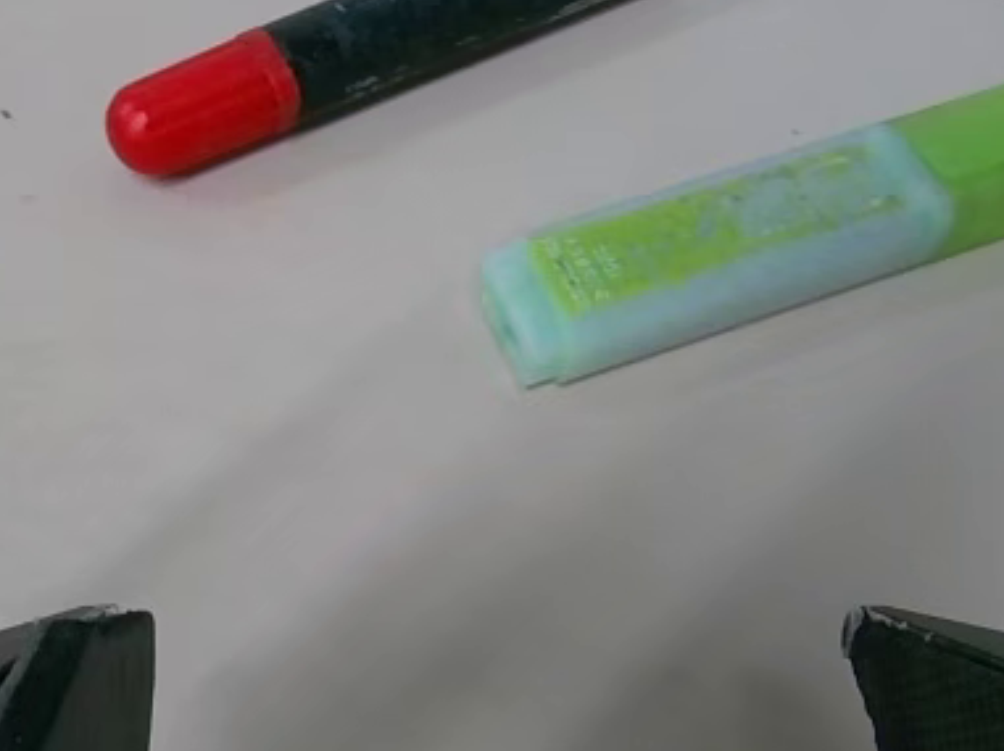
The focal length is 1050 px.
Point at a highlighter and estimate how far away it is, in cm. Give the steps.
Location: (649, 275)
Opposite edges: (771, 156), (818, 296)
Size in the image = √((818 − 771)² + (296 − 156)²) = 148 px
True size ≈ 2.3 cm
Distance from the camera = focal length × true size / size in the image = 1050 × 2.3 / 148 = 16.3 cm
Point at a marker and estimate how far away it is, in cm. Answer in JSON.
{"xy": [428, 19], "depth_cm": 17.8}
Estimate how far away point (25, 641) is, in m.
0.078
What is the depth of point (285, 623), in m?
0.138
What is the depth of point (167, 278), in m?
0.168
